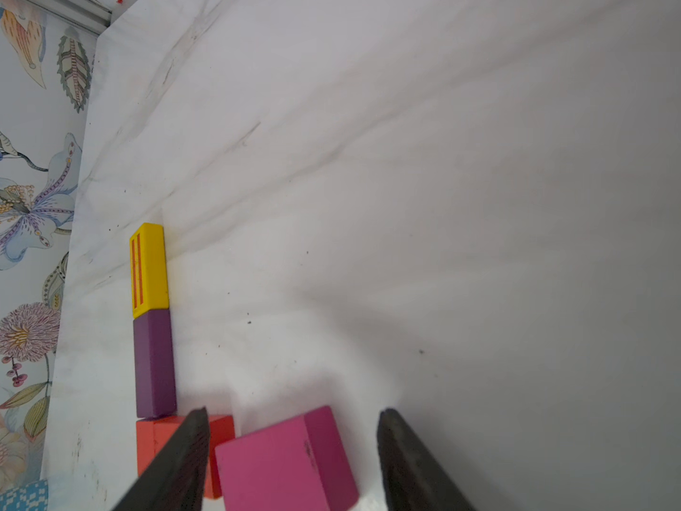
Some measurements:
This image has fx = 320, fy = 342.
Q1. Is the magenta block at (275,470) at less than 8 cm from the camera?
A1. No

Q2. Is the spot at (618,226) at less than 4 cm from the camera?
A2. No

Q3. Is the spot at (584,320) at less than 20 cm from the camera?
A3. Yes

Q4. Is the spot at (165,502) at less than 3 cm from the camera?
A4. No

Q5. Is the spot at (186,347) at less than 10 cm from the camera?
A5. No

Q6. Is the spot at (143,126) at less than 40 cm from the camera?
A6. Yes

